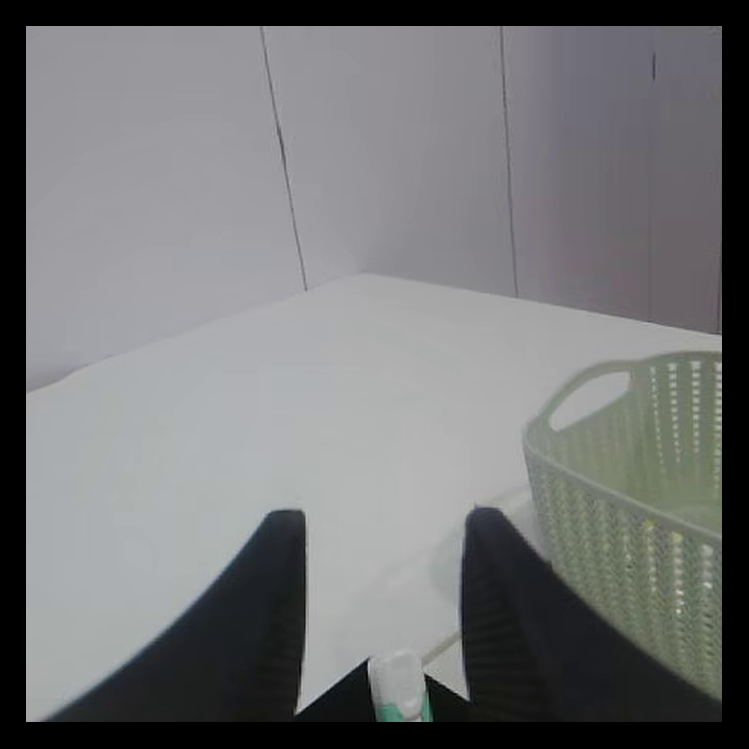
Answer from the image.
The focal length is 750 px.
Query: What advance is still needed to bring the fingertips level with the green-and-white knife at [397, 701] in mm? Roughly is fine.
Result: about 56 millimetres
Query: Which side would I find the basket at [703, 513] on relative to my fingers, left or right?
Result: right
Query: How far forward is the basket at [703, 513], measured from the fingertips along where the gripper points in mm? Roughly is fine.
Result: about 270 millimetres
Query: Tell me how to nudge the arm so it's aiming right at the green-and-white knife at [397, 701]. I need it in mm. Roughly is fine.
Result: 5 millimetres right, 85 millimetres down
